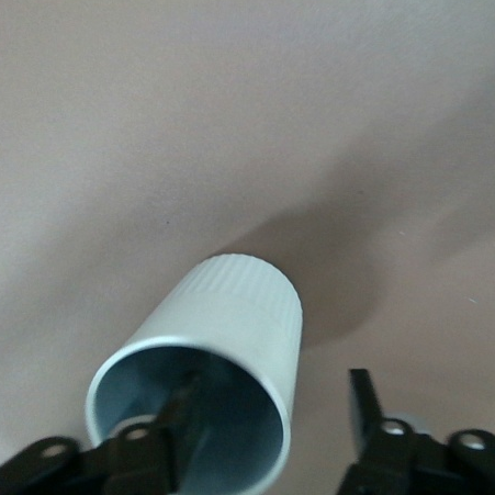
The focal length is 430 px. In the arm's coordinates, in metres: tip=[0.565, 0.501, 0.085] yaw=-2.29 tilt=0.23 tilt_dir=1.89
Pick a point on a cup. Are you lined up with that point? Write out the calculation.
Cup: pixel (214, 341)
Where the gripper would land: (290, 338)
Error right in the picture ~ -0.019 m
Error up in the picture ~ 0.027 m
Picture right, in the arm's axes = (cos(yaw), sin(yaw)) = (cos(-2.29), sin(-2.29)) = (-0.659, -0.752)
Picture up, in the arm's axes = (-sin(yaw), cos(yaw)) = (0.752, -0.659)
Move = error right * picture right + error up * picture up = -0.019 * (-0.659, -0.752) + 0.027 * (0.752, -0.659) = (0.033, -0.004) m
New position = tip + move = (0.565, 0.501) + (0.033, -0.004) = (0.598, 0.497) m
Distance to move = sqrt(0.033**2 + (-0.004)**2) = 0.033 m
Lined up (within 0.02 m)? 0.033 >= 0.02, so no
